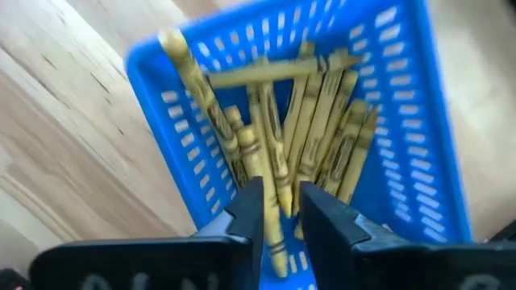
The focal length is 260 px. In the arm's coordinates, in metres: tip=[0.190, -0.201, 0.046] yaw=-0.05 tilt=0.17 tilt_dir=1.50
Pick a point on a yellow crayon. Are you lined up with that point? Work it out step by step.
Yellow crayon: pixel (270, 189)
Where the gripper would land: (284, 176)
Error right in the picture ≈ -0.008 m
Error up in the picture ≈ -0.005 m
Picture right, in the arm's axes = (cos(yaw), sin(yaw)) = (cos(-0.05), sin(-0.05)) = (0.999, -0.050)
Picture up, in the arm's axes = (-sin(yaw), cos(yaw)) = (0.050, 0.999)
Move = error right * picture right + error up * picture up = -0.008 * (0.999, -0.050) + (-0.005) * (0.050, 0.999) = (-0.008, -0.005) m
Goal = tip + move = (0.190, -0.201) + (-0.008, -0.005) = (0.182, -0.206) m
Length of the move = sqrt((-0.008)^2 + (-0.005)^2) = 0.009 m
Lined up (within 0.02 m)? 0.009 < 0.02, so yes
